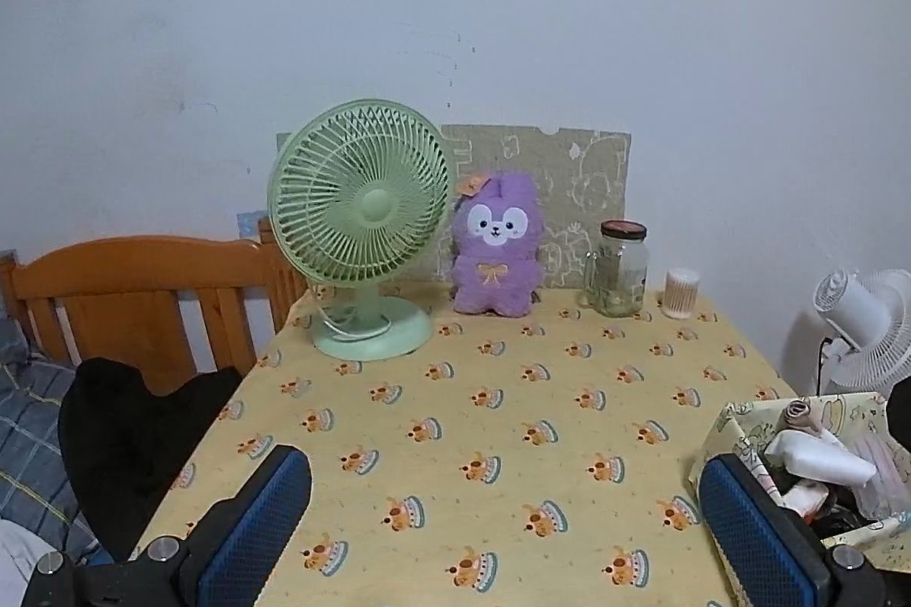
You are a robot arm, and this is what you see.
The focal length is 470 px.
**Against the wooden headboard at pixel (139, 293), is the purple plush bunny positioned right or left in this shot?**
right

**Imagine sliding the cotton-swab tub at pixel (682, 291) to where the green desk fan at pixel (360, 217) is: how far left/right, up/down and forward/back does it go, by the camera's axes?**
44.1 cm left, 6.5 cm up and 24.2 cm back

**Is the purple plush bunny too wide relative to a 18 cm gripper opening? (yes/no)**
no

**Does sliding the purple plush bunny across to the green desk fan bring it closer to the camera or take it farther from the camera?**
closer

